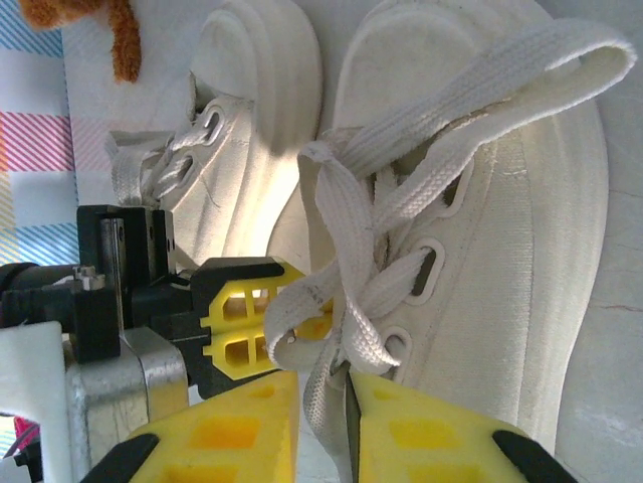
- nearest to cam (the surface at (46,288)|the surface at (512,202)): the surface at (46,288)
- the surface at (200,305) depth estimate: 14.8 cm
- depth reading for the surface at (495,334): 12.8 cm
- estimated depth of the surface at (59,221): 66.2 cm
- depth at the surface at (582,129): 12.6 cm
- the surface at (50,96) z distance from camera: 61.6 cm
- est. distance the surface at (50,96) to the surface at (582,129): 72.9 cm
